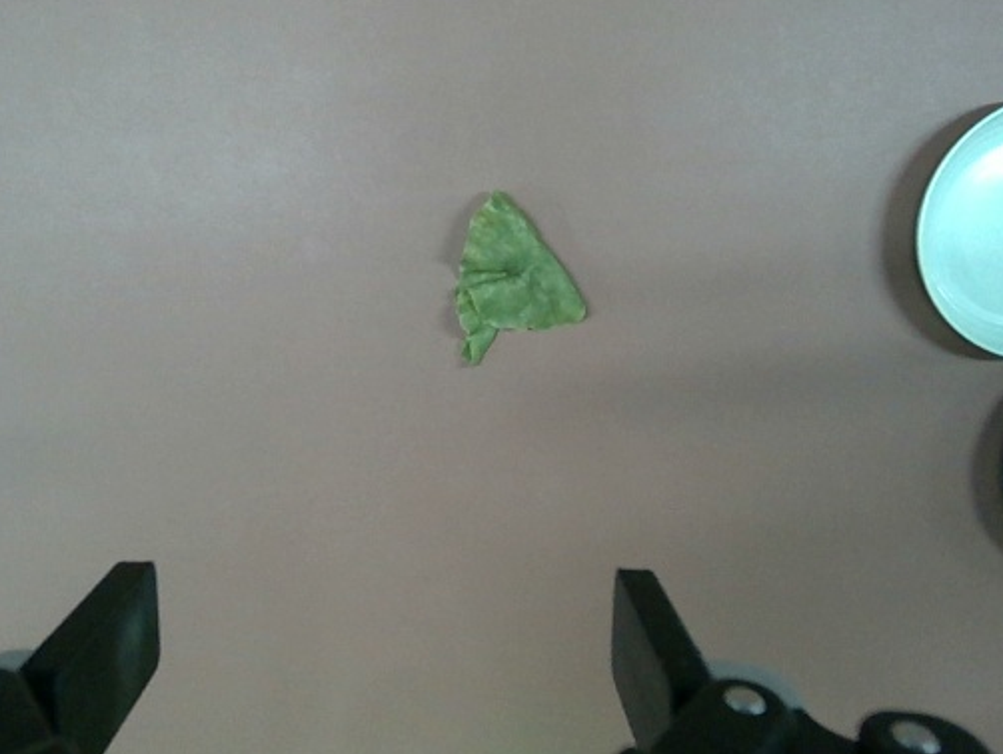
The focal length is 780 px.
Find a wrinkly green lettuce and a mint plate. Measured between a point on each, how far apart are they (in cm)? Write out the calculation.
Wrinkly green lettuce: at (512, 281), depth ~ 58.7 cm
Mint plate: at (1000, 227), depth ~ 57.6 cm
Offset across the image ~ 36.8 cm
Depth offset = 58.7 - 57.6 = 1.1 cm
Distance = sqrt(offset across the image**2 + depth offset**2) = sqrt(36.8**2 + 1.1**2) = 36.8 cm
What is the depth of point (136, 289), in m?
0.609
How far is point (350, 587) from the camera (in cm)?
64.2
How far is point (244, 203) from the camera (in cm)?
59.7
